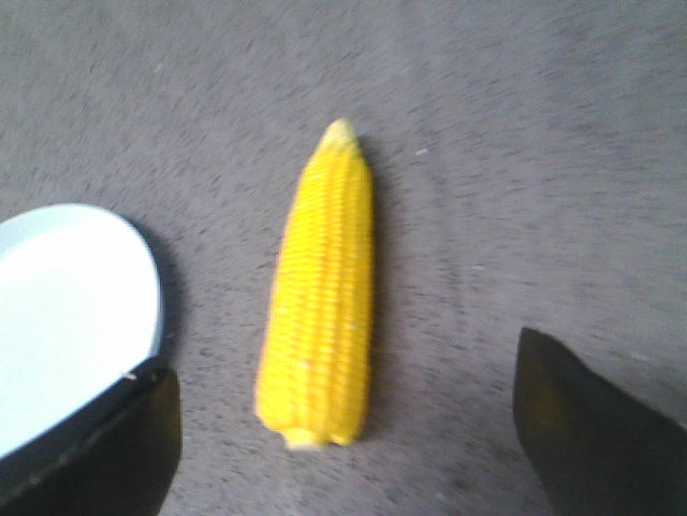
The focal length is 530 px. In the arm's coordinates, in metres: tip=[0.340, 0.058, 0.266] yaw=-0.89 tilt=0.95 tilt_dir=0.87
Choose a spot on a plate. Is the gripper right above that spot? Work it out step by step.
Plate: at (79, 282)
Going straight down, the gripper lands at: (439, 491)
Offset right in the image ≈ -0.215 m
Offset up in the image ≈ 0.132 m
Image right, in the arm's axes = (cos(yaw), sin(yaw)) = (cos(-0.89), sin(-0.89)) = (0.629, -0.777)
Image up, in the arm's axes = (-sin(yaw), cos(yaw)) = (0.777, 0.629)
Move = offset right * image right + offset up * image up = -0.215 * (0.629, -0.777) + 0.132 * (0.777, 0.629) = (-0.033, 0.250) m
Target = tip + move = (0.340, 0.058) + (-0.033, 0.250) = (0.307, 0.308) m
Distance to move = sqrt((-0.033)^2 + 0.250^2) = 0.252 m
Lined up (within 0.02 m)? 0.252 >= 0.02, so no
